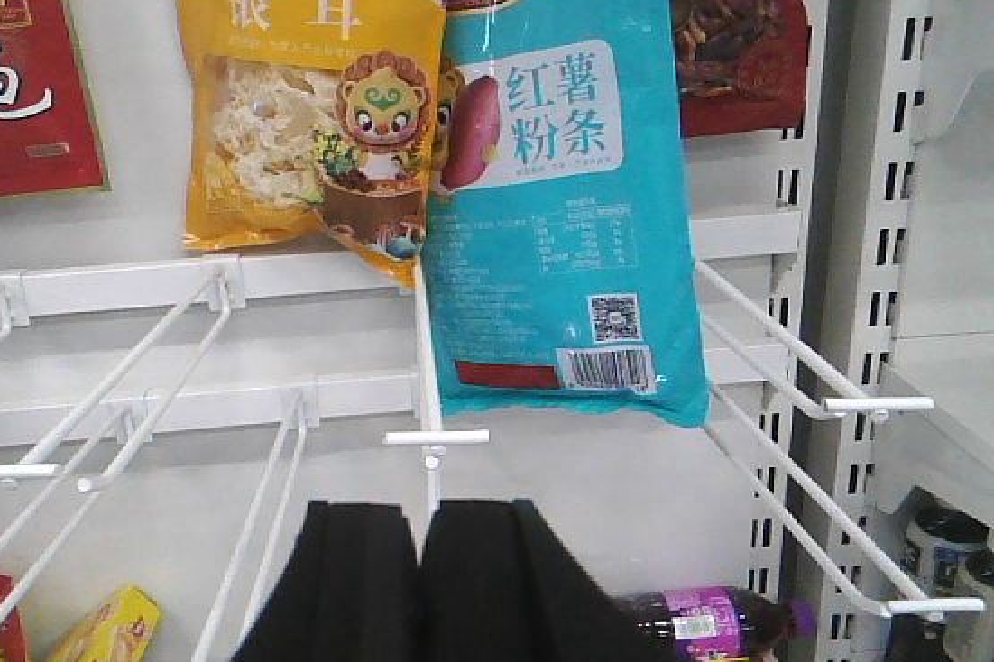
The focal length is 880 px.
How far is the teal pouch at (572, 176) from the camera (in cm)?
51.7
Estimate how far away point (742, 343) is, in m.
0.68
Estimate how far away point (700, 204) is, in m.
0.64
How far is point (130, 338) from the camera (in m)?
0.65
